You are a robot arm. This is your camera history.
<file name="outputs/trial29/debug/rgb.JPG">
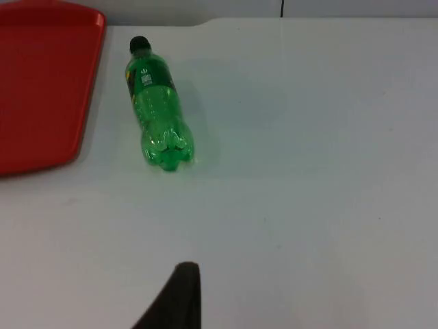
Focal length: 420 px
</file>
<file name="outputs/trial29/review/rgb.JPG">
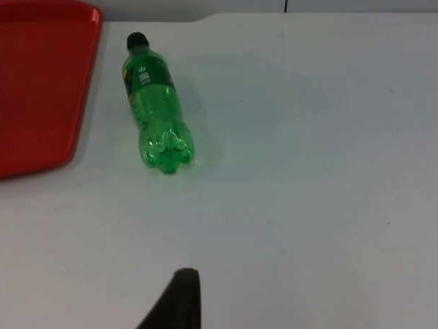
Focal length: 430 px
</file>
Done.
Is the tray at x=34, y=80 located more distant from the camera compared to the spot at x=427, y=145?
yes

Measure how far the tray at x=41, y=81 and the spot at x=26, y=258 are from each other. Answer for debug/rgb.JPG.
11.5 inches

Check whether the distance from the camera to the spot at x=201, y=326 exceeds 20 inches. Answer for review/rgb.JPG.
no

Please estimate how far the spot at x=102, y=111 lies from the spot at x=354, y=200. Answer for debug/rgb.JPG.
13.7 inches

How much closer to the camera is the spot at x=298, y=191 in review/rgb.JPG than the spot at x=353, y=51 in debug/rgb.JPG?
6.8 inches

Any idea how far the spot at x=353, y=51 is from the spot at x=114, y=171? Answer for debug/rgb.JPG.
16.3 inches

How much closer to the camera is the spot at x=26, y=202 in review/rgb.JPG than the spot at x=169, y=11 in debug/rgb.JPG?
9.3 inches

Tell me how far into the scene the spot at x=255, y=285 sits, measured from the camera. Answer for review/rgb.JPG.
16.2 inches

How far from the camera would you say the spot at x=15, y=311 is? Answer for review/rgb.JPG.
15.7 inches

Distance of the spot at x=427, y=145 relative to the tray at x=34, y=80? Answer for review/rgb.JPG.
20.5 inches

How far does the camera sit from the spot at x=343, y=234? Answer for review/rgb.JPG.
17.6 inches

